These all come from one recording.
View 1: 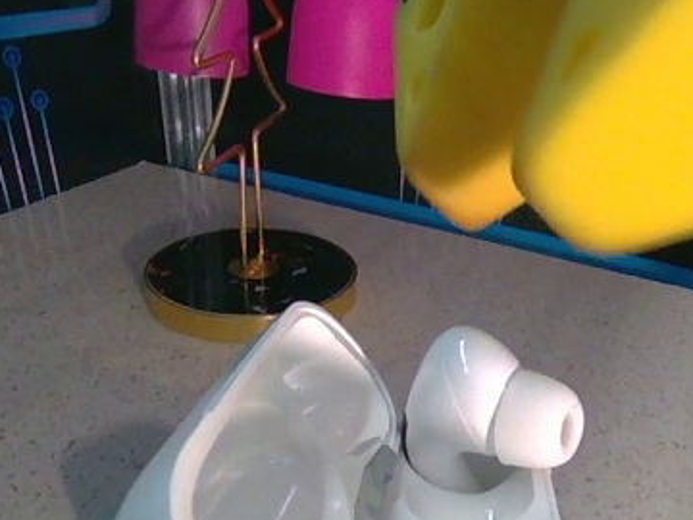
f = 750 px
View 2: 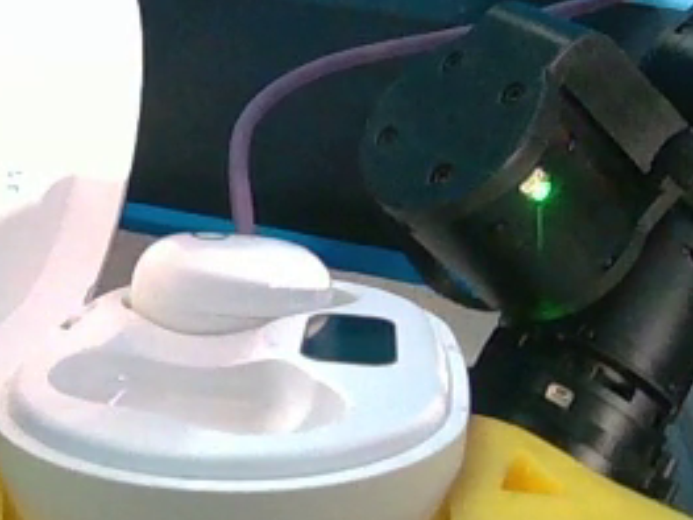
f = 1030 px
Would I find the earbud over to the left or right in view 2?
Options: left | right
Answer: left
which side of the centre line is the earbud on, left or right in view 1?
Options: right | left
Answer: right
